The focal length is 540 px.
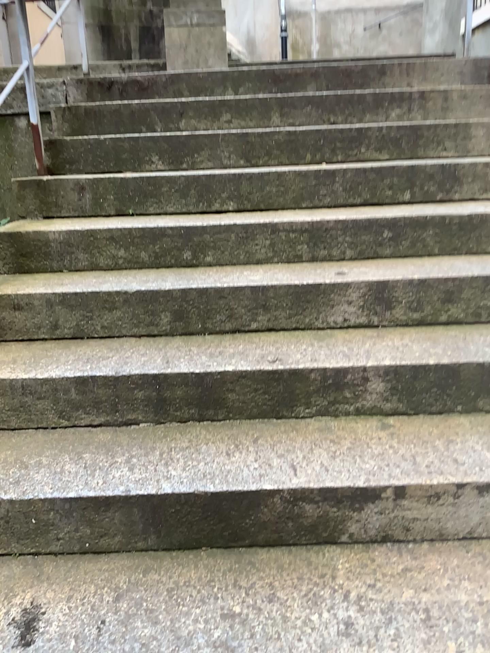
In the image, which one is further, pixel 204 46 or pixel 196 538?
pixel 204 46

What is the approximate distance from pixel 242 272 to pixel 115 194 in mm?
801

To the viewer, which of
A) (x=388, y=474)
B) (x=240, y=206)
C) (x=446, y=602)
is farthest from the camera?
(x=240, y=206)

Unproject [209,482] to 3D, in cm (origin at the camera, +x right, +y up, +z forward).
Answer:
(-8, -38, 128)

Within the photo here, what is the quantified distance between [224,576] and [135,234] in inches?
51.4

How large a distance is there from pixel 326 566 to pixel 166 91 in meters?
2.51

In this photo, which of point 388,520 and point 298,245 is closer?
point 388,520

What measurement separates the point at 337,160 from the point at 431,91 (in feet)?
2.40

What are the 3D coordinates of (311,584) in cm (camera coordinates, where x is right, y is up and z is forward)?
(15, -58, 119)

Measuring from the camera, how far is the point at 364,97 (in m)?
2.81

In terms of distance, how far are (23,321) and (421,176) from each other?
1761 millimetres

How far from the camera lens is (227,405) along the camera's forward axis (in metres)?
1.54

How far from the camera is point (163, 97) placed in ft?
9.39

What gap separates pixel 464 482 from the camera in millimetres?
1257

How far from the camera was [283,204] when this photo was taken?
7.62ft

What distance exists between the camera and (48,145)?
8.40 feet

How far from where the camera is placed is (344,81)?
2.90 m

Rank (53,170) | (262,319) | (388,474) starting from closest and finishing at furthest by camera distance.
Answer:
(388,474) → (262,319) → (53,170)

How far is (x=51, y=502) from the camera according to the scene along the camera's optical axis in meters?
1.28

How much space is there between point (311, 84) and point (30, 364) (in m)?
2.12

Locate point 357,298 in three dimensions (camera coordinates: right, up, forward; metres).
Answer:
(0.37, 0.07, 1.79)

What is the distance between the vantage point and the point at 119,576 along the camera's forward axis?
1233 mm

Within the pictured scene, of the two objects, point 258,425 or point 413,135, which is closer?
point 258,425
